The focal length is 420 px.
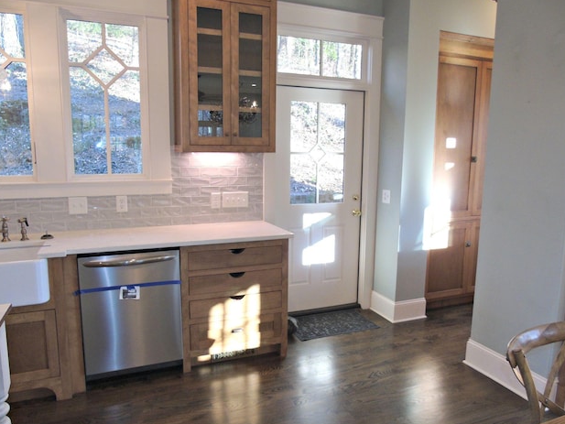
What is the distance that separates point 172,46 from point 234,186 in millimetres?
1071

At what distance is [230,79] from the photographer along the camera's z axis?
2784mm

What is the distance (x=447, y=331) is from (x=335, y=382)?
1.24 meters

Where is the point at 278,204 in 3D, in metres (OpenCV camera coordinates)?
(-0.03, -0.06, 3.47)

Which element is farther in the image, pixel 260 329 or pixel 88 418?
pixel 260 329

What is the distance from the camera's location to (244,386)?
2.57m

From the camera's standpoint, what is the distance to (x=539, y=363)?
2.36 meters

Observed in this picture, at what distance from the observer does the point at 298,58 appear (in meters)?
3.39

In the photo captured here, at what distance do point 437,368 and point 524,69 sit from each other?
192 cm

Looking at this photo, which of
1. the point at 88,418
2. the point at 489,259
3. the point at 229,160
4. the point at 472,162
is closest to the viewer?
the point at 88,418

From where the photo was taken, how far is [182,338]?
266 centimetres

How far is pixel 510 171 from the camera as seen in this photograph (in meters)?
2.51

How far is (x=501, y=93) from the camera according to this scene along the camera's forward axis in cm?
255

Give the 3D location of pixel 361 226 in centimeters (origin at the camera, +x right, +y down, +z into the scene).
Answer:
(70, 13, 378)

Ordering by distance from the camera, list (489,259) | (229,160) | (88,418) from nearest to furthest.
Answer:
(88,418) → (489,259) → (229,160)

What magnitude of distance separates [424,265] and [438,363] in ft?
3.12

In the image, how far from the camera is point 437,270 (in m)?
3.80

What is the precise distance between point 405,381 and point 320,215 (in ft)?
4.91

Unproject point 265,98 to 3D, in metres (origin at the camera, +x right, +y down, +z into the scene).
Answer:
(-0.12, -0.78, 2.90)

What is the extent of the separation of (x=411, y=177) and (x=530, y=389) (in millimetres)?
2392

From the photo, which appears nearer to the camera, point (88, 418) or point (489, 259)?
point (88, 418)

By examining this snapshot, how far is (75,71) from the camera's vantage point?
2767 mm

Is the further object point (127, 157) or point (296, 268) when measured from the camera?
point (296, 268)
